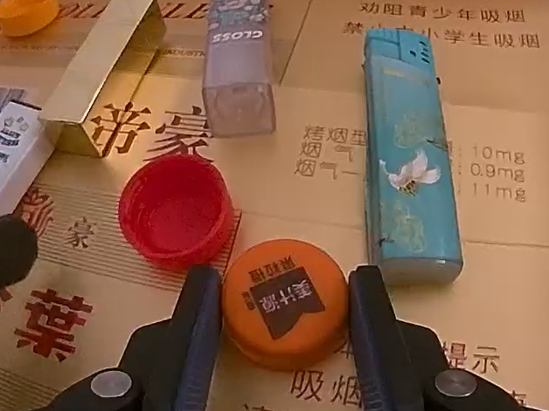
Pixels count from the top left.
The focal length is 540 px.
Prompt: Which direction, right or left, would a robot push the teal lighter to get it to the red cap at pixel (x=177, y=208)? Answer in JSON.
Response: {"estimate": "left"}

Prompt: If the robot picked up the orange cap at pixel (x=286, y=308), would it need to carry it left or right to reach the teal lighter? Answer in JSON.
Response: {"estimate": "right"}

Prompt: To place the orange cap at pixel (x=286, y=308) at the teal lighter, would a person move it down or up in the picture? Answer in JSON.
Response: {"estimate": "up"}

